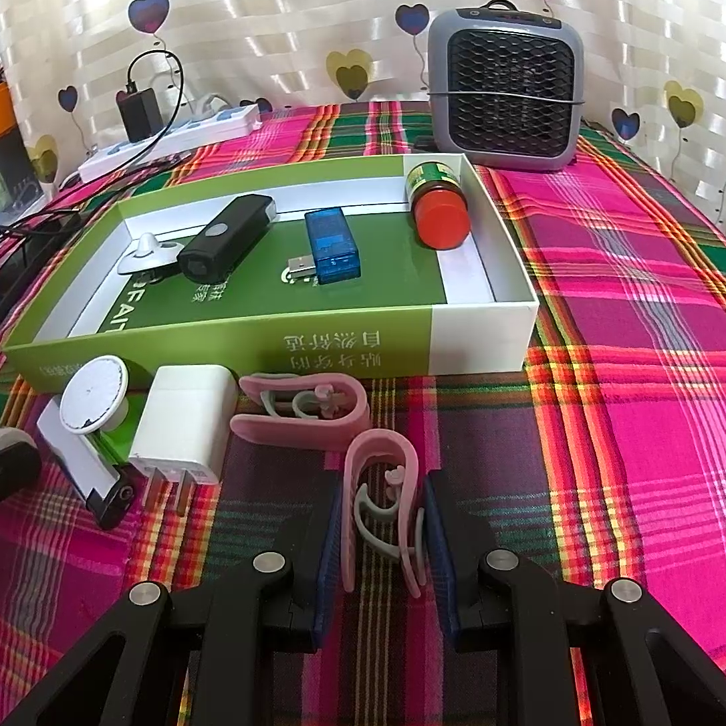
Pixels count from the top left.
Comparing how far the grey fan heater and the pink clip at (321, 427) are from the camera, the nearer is the pink clip.
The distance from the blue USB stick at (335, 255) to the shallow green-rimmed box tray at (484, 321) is 3 in.
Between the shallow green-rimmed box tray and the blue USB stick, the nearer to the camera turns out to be the shallow green-rimmed box tray.
